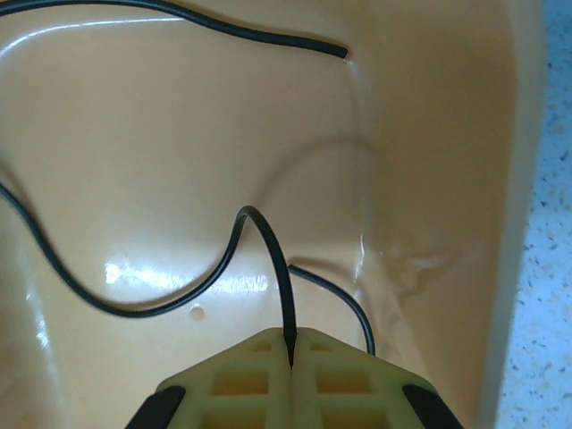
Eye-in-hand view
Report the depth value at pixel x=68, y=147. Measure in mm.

120 mm

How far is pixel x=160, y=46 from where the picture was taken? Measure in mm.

112 mm

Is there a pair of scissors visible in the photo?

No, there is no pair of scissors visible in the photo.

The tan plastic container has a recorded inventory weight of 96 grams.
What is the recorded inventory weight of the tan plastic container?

96 grams

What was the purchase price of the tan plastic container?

The photo cannot show that.

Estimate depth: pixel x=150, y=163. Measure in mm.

122 mm

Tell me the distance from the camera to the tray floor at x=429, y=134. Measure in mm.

88 mm

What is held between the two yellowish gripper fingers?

A black cable

